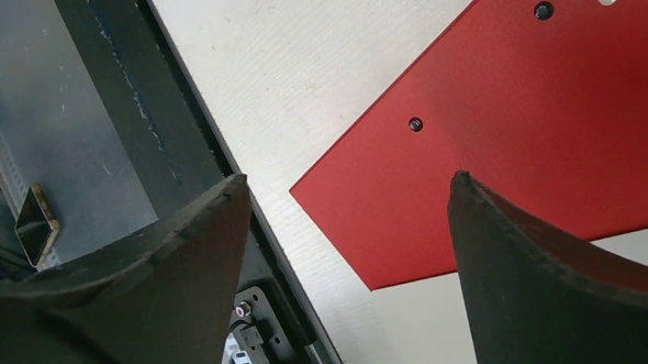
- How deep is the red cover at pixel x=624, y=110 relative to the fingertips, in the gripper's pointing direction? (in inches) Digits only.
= 2.0
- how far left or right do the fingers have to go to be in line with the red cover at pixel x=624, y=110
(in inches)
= 4.5 right
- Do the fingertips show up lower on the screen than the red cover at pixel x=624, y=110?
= yes
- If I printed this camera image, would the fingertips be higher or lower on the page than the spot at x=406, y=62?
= lower
